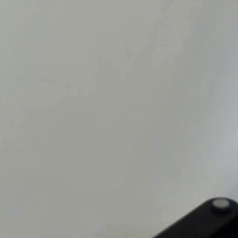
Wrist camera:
- What's the distance from my viewpoint to the spot at (207, 229) (cm)?
- Approximately 10.4 centimetres
- Checking: how far is the spot at (154, 186) from my camera right now (cm)?
- Approximately 53.7 centimetres
- The spot at (154, 47) is how far from the camera (cm)?
- Approximately 41.1 centimetres
- Could you figure out which of the spot at (211, 9) and the spot at (206, 171) is farther away?
- The spot at (206, 171)
- Work out how far the spot at (206, 171) is from the spot at (207, 229). Answer in cm.
- Approximately 49.5 centimetres
- The spot at (158, 216) closer than the spot at (5, 58)? (yes/no)
- No
